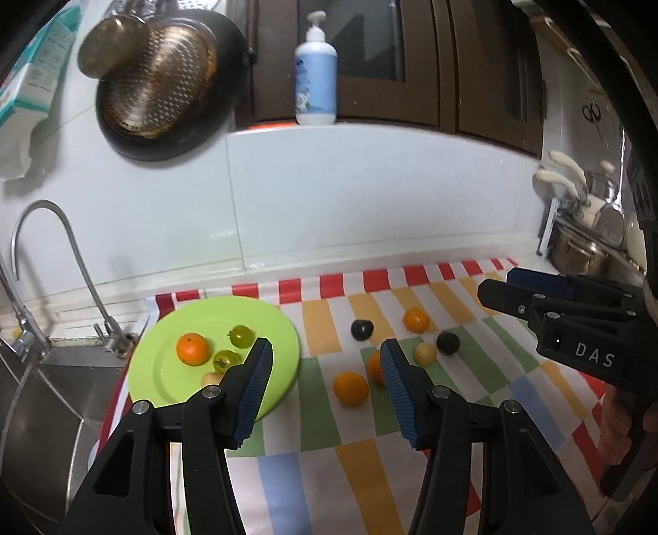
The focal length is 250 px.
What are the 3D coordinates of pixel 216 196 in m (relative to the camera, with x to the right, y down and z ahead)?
(-0.151, -0.114, 0.312)

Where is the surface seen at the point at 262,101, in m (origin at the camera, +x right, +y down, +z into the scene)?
(-0.099, -0.275, 0.310)

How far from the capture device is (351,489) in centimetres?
15.2

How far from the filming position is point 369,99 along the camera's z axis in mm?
340

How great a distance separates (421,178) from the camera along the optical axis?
0.362 meters

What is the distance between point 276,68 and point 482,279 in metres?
0.510

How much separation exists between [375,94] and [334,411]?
45.9cm

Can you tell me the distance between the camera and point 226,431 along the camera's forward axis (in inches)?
2.45

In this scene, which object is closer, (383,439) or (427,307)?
(383,439)

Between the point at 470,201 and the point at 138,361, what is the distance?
0.588 m

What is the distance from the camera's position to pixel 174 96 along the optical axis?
19.3 centimetres

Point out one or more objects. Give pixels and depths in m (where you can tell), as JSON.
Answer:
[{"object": "lime-green plate", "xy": [273, 325], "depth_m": 0.308}, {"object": "small yellow fruit", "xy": [424, 353], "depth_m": 0.256}, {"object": "dark pan", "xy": [165, 82]}, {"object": "pump bottle", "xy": [315, 69], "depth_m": 0.251}, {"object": "steel sink", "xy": [45, 395]}]

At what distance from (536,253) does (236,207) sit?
71.5 cm

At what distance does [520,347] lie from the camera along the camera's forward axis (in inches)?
10.48

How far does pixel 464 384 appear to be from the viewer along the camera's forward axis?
0.233 m

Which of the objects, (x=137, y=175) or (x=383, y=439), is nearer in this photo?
(x=383, y=439)

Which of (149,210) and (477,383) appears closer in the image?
(477,383)

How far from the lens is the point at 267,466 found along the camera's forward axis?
17.0 cm
